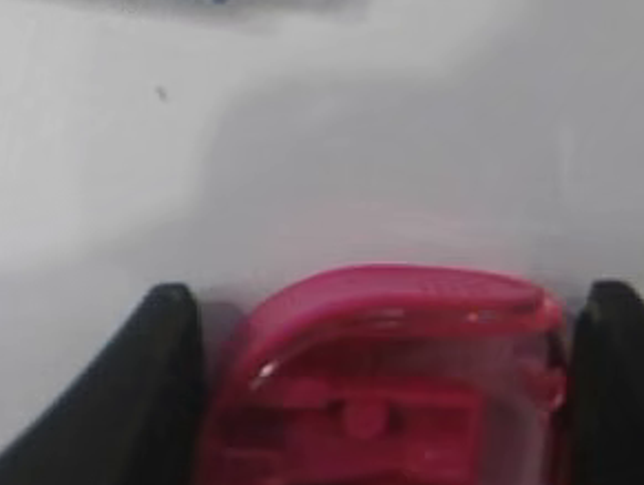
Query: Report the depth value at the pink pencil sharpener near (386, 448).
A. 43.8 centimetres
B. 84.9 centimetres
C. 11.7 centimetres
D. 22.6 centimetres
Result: C
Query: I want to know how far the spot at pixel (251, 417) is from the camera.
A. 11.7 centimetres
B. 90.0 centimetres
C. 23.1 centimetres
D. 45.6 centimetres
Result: A
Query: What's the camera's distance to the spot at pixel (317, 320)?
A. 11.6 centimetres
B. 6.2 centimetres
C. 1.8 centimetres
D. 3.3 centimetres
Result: A
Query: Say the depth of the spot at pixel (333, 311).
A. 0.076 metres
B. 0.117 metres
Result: B
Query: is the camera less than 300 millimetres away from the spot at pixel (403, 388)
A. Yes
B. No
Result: A
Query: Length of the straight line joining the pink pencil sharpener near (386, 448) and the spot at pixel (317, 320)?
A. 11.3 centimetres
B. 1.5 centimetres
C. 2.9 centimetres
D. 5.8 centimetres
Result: B
